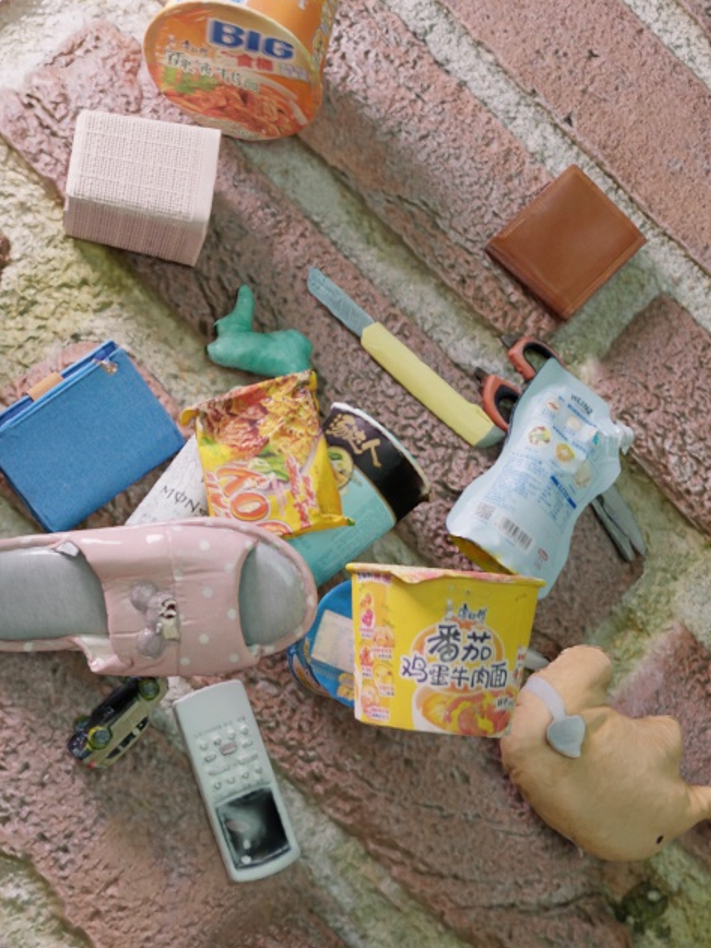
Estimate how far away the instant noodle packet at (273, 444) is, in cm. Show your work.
Opposite edges: (245, 385), (285, 537)
Real size ~ 11.7 cm
Size in pixels = sqrt((285 - 245)**2 + (537 - 385)**2) = 157 px
Focal length ~ 1380 px
Depth = focal length * real size / size in pixels = 1380 * 11.7 / 157 = 102.8 cm
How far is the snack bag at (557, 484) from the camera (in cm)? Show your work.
Opposite edges: (545, 345), (545, 597)
Real size ~ 21.2 cm
Size in pixels = 597 - 345 = 252 px
Depth = focal length * real size / size in pixels = 1380 * 21.2 / 252 = 116.1 cm
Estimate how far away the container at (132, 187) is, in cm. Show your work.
Opposite edges: (67, 172), (213, 197)
Real size ~ 11.8 cm
Size in pixels = sqrt((213 - 67)**2 + (197 - 172)**2) = 148 px
Depth = focal length * real size / size in pixels = 1380 * 11.8 / 148 = 110.0 cm
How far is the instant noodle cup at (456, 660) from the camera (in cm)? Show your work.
Opposite edges: (352, 639), (530, 639)
Real size ~ 12.3 cm
Size in pixels = 530 - 352 = 178 px
Depth = focal length * real size / size in pixels = 1380 * 12.3 / 178 = 95.4 cm
